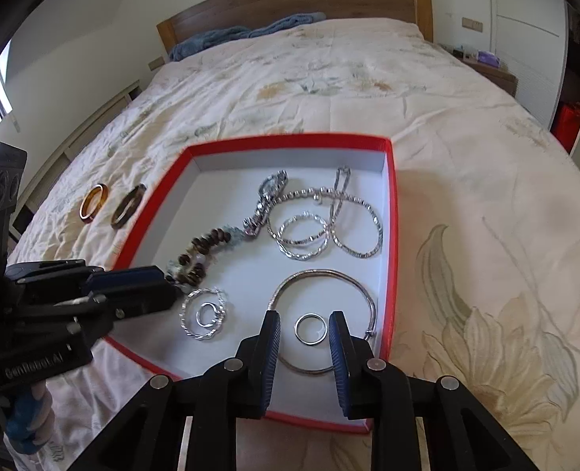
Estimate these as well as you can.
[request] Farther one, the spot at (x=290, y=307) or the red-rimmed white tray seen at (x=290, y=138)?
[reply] The red-rimmed white tray seen at (x=290, y=138)
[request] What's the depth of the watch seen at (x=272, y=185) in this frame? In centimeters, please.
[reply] Approximately 21.8 cm
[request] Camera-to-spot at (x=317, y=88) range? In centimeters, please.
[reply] Approximately 36.6 cm
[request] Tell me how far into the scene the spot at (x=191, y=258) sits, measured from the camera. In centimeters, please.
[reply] Approximately 18.8 cm
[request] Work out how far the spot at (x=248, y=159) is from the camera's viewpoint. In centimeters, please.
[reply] Approximately 23.2 cm
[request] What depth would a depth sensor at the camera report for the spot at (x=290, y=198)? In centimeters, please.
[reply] Approximately 20.7 cm
